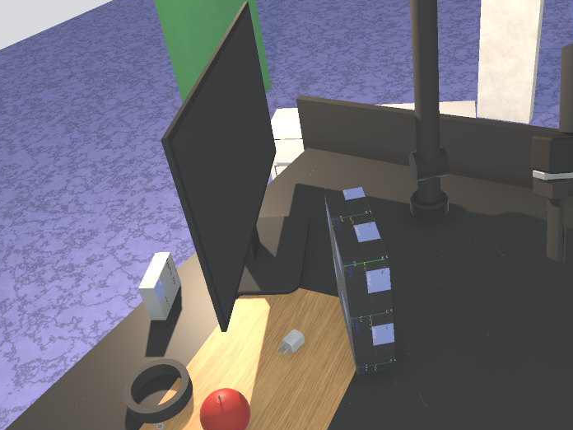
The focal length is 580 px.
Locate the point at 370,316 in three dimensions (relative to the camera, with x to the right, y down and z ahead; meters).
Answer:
(0.112, 0.137, 0.784)

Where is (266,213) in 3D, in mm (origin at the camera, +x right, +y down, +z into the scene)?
(-42, -3, 1219)

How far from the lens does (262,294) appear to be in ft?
3.334

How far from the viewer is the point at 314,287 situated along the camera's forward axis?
1.016m

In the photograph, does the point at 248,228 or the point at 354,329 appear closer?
the point at 354,329

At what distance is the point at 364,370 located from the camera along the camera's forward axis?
84.5 cm

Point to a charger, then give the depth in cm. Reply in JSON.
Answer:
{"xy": [292, 342], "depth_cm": 89.3}

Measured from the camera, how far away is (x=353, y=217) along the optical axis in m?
0.807

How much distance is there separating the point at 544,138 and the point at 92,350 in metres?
0.777

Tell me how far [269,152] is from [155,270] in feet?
1.167

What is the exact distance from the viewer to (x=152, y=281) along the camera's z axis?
97.8 cm

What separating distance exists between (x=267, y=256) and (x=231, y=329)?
0.176m

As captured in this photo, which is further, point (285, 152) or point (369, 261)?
point (285, 152)

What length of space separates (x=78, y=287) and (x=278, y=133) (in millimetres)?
986

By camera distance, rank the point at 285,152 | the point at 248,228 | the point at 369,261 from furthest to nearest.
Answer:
the point at 285,152 > the point at 248,228 > the point at 369,261

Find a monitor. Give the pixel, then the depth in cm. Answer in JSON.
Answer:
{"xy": [233, 177], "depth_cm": 93.1}

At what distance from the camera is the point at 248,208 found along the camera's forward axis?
3.319 feet

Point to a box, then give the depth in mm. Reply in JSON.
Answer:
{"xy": [160, 286], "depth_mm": 988}

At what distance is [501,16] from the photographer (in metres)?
2.455

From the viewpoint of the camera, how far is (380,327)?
797 mm
